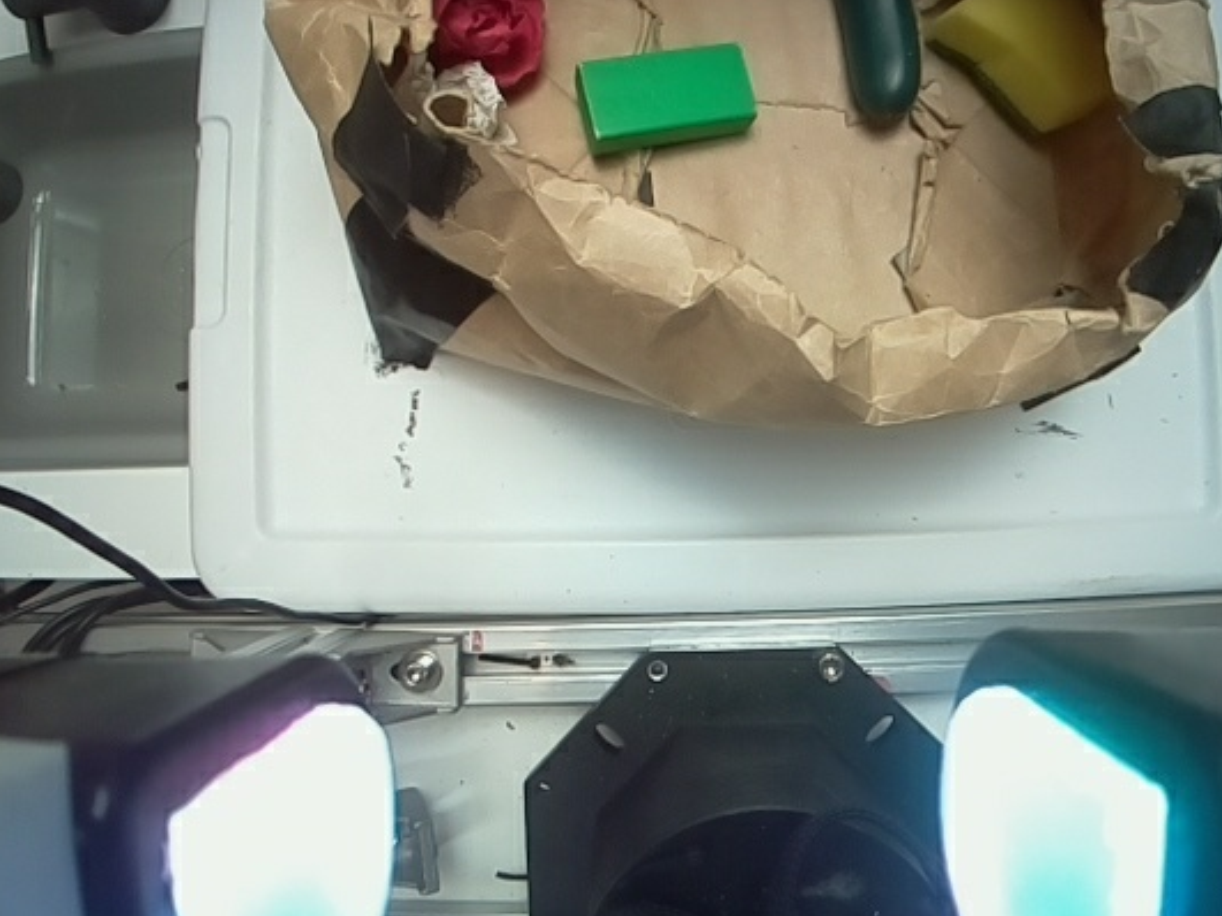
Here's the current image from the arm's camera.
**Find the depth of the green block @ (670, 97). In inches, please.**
About 10.4 in.

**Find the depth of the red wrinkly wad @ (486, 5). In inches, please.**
About 9.8 in.

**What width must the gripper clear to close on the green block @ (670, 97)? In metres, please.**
Close to 0.033 m.

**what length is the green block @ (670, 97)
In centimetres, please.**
It's 6.0 cm long.

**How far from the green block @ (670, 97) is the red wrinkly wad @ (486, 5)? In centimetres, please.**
My estimate is 6.9 cm.

